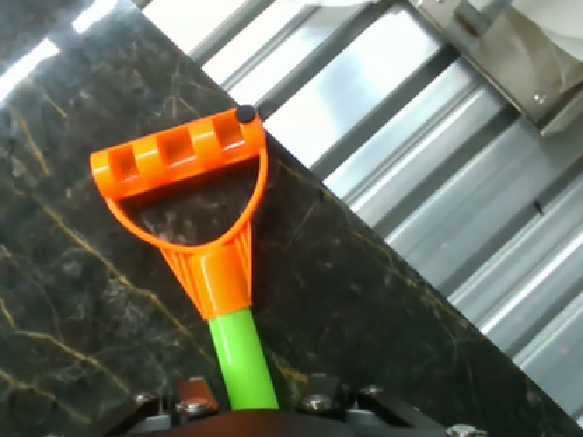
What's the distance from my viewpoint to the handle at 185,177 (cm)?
28.1 cm.
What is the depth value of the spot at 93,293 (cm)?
28.8 cm.
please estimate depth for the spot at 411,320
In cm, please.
29.0 cm.
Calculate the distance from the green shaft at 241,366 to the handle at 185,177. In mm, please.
86 mm.
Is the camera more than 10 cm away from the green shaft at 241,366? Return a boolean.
True
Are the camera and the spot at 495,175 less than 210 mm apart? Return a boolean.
False
